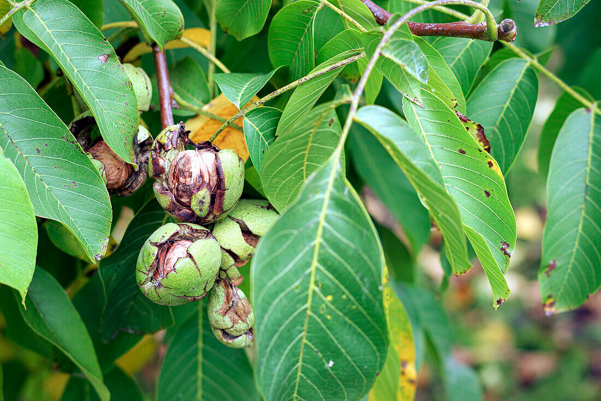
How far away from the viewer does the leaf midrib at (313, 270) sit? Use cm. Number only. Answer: 25.1
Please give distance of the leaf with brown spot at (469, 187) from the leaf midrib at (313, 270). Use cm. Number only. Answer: 12.0
